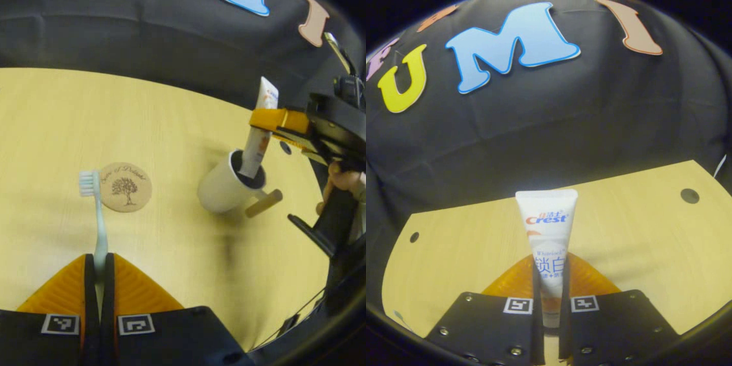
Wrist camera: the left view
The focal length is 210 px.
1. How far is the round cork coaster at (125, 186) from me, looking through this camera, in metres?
Depth: 0.361 m.
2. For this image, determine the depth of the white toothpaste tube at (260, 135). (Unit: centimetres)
Its depth is about 32.5 cm.
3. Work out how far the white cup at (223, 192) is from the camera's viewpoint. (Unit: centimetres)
36.9 cm from the camera.
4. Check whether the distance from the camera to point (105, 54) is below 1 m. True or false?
true
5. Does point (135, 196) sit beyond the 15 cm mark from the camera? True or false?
true
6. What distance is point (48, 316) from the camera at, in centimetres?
5.5 cm.
